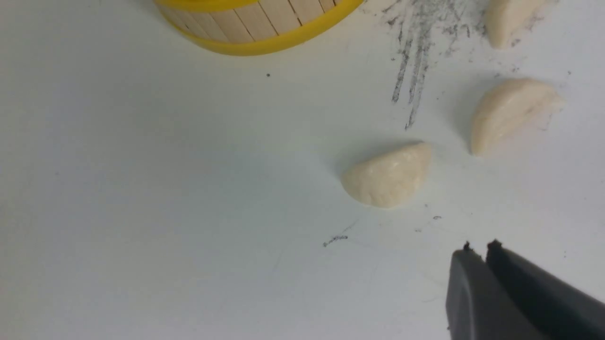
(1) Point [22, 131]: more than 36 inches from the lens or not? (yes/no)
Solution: no
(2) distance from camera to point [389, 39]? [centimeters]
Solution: 30.1 centimeters
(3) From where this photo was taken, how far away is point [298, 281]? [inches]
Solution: 11.0 inches
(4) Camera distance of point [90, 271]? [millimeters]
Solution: 339 millimeters
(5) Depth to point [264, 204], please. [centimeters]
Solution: 30.2 centimeters
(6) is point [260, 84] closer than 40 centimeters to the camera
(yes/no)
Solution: yes
